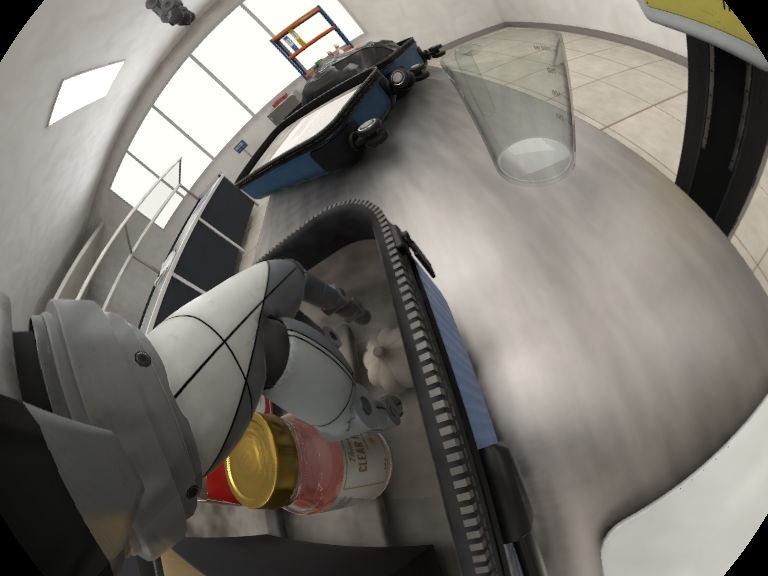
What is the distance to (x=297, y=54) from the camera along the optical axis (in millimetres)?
3029

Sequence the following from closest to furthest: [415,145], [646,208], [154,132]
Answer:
[646,208] → [415,145] → [154,132]

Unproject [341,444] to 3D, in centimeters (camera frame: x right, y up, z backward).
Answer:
(-2.5, -9.1, -13.7)

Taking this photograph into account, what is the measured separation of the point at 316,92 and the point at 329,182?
1.273 feet

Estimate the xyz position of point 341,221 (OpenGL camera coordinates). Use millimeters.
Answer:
(-28, 44, -171)

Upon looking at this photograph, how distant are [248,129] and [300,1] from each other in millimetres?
2507

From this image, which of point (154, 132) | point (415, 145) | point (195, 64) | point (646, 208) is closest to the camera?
point (646, 208)

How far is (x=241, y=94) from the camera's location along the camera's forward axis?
3315 mm

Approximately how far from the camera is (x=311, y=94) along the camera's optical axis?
2.089 ft

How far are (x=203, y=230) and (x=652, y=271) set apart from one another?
320.5 cm

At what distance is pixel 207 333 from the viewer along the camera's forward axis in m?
0.06

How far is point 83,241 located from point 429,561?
30.955 feet

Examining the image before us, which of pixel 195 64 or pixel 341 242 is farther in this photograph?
pixel 195 64

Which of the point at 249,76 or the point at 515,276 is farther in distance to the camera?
the point at 249,76

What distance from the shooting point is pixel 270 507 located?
3.78 inches

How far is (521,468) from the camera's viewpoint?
5.43 inches

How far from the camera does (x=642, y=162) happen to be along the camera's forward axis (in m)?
0.17

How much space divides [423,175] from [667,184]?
31.3 cm

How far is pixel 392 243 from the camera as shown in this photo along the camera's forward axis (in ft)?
0.39

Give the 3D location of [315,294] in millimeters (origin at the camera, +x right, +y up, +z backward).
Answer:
(-40, -4, -152)

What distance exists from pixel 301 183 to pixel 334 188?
0.18 metres

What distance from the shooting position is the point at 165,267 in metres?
2.10

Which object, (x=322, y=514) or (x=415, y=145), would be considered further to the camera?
(x=415, y=145)
